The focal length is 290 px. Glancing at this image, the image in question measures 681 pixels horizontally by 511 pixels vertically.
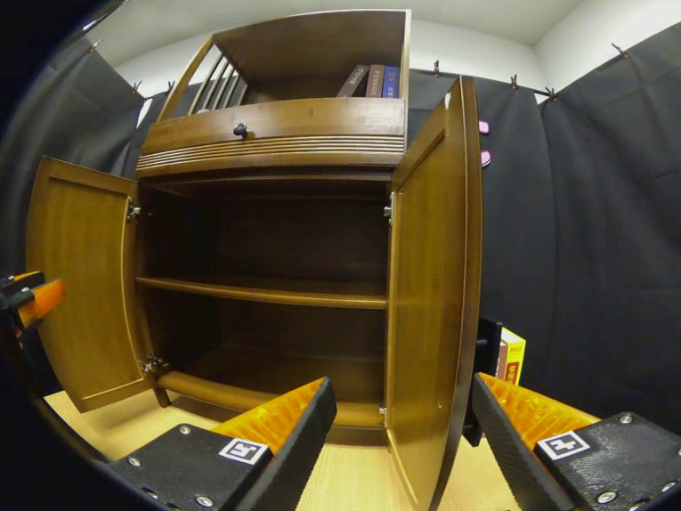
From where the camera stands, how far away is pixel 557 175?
35.57 inches

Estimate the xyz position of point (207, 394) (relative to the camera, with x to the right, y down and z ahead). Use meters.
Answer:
(-0.338, 0.372, 0.561)

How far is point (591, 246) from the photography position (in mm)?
733

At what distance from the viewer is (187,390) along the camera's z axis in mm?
562

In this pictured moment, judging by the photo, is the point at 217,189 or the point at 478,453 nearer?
the point at 478,453

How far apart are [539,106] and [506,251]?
0.880 metres

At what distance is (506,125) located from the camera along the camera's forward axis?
957mm

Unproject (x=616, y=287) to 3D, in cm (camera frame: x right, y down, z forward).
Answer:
(88.3, 13.7, 60.2)

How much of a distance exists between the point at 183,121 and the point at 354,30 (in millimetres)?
549

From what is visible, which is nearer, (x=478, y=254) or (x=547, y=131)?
(x=478, y=254)

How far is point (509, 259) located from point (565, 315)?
35.8 centimetres

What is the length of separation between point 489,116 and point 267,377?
1.367 m

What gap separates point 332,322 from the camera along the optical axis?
85.4 centimetres

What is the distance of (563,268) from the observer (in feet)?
2.874

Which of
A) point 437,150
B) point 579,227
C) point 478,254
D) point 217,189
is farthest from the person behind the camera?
point 579,227

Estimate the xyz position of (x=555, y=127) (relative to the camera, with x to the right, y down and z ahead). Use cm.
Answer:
(93.6, -66.5, 89.3)

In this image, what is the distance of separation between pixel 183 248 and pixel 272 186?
0.350 m

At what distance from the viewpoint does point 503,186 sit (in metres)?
0.952

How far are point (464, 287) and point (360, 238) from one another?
2.217 feet

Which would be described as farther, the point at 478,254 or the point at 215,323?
the point at 215,323

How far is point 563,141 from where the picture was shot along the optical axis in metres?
0.856

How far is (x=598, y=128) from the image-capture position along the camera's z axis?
0.638 meters

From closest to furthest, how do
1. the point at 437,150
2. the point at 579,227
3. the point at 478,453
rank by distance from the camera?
the point at 437,150 → the point at 478,453 → the point at 579,227
